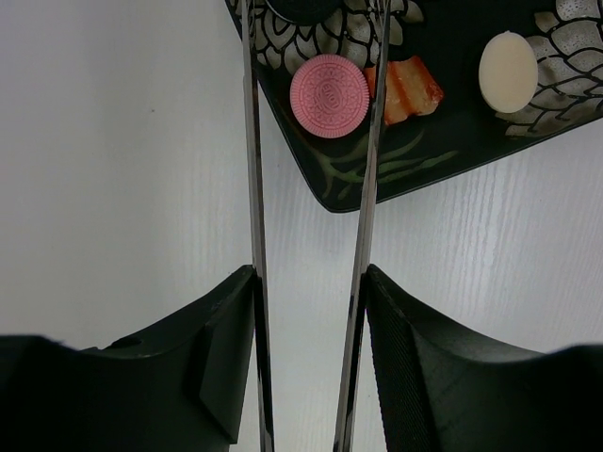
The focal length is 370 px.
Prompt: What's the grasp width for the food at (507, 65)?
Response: Something like 0.03 m.

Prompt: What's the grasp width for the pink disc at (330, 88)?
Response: Something like 0.04 m.

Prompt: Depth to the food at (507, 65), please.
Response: Maybe 0.19 m.

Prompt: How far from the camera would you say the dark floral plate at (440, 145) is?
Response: Depth: 0.21 m.

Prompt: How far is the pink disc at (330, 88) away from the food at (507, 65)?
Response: It comes to 0.09 m.

